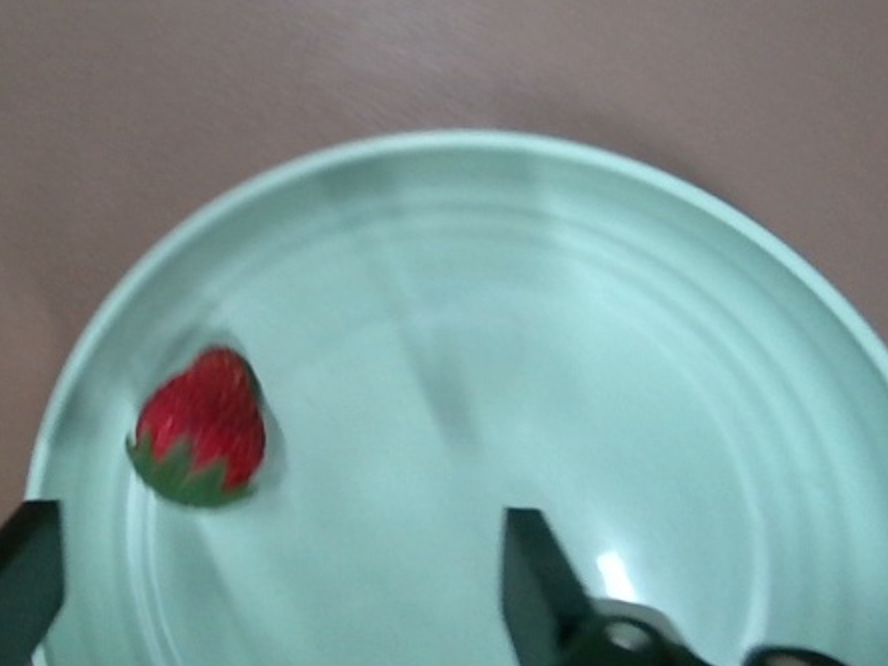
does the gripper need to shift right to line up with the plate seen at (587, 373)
Yep.
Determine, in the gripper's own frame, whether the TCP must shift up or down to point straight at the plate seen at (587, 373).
Up.
